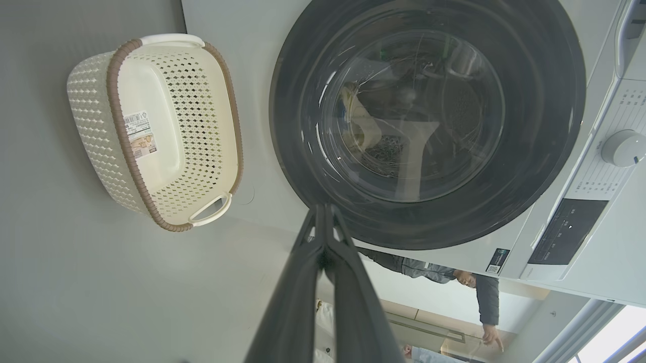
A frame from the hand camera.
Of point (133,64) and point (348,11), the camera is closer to point (348,11).
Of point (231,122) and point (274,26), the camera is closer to point (274,26).
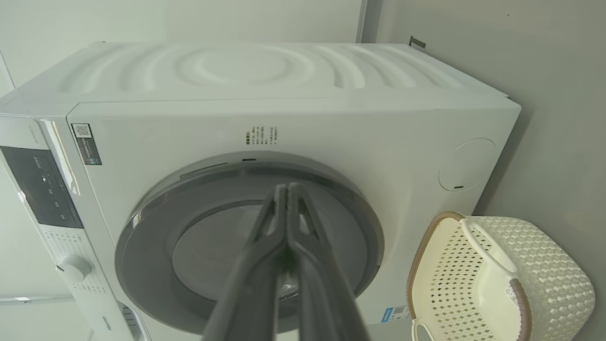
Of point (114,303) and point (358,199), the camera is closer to point (358,199).
